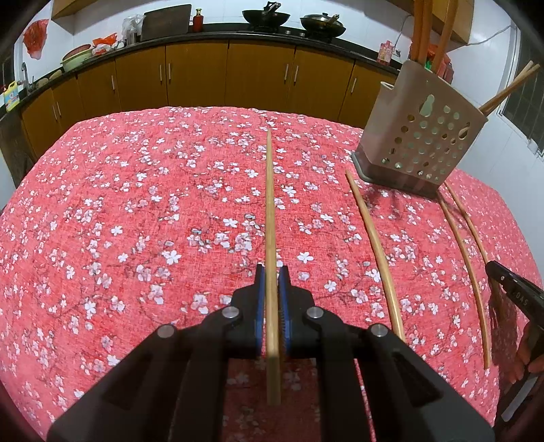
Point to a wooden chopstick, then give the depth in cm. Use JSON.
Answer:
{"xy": [269, 204], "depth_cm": 15.9}

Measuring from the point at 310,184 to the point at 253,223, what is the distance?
7.2 centimetres

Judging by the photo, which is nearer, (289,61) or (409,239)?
(409,239)

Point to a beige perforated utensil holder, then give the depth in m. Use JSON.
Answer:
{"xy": [422, 139], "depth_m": 0.160}

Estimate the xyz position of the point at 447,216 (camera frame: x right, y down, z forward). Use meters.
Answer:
(0.231, -0.007, 0.201)

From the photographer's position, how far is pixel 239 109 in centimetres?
27.9

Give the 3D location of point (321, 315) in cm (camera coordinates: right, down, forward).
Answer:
(2.0, 3.7, 7.7)

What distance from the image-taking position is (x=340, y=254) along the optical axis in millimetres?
145

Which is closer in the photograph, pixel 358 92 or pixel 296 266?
pixel 296 266

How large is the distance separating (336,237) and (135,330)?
15.3 cm

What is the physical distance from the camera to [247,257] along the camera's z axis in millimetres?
134

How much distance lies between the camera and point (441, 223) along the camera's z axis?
0.191 metres

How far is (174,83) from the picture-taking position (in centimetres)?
95.2

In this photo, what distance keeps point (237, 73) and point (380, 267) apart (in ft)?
4.080

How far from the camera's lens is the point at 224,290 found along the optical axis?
11.8cm

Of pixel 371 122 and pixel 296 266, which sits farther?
pixel 371 122

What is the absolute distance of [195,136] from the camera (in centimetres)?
21.8

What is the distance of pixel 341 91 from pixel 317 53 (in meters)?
0.302

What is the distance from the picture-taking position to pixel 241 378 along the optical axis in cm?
8.7
